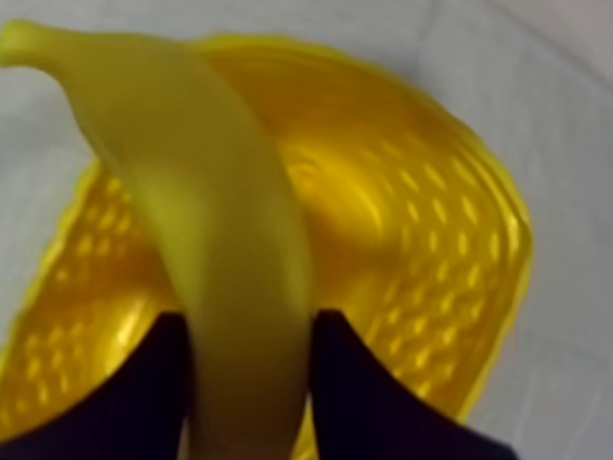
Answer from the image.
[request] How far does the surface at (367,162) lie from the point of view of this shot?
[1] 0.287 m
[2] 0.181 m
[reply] 1
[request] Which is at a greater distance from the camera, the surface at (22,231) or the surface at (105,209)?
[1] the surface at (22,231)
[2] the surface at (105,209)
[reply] 1
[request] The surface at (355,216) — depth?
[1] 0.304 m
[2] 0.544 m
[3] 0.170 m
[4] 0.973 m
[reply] 1
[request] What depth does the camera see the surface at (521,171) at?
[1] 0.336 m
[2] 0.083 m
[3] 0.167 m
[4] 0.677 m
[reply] 1
